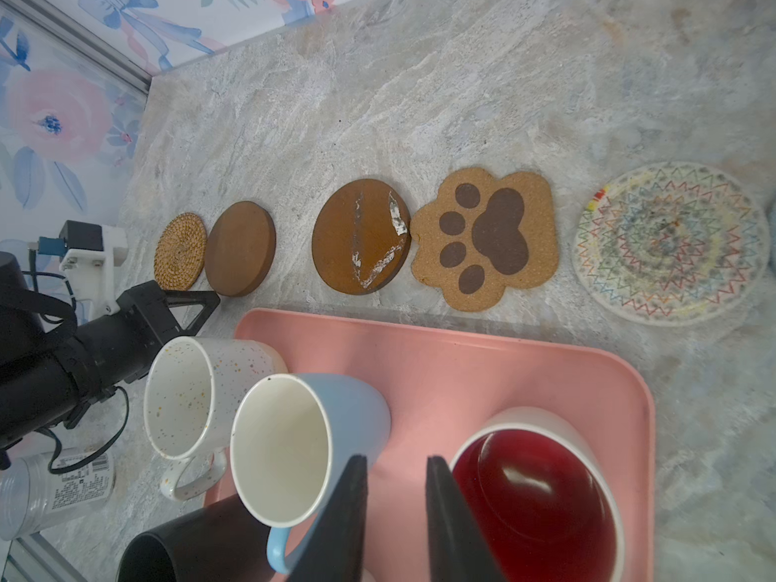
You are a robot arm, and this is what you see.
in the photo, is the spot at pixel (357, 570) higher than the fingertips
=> no
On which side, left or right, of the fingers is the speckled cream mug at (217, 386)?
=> left
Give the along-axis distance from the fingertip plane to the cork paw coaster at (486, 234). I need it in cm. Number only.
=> 21.2
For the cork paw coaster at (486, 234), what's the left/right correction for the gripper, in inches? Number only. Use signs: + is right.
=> 2.8
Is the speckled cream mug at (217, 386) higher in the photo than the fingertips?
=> yes
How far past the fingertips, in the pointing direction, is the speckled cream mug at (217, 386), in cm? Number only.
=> 13.5
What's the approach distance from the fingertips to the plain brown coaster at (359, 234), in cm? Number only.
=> 25.9
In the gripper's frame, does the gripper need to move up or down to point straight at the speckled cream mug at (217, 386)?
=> down
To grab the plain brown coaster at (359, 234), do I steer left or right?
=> left
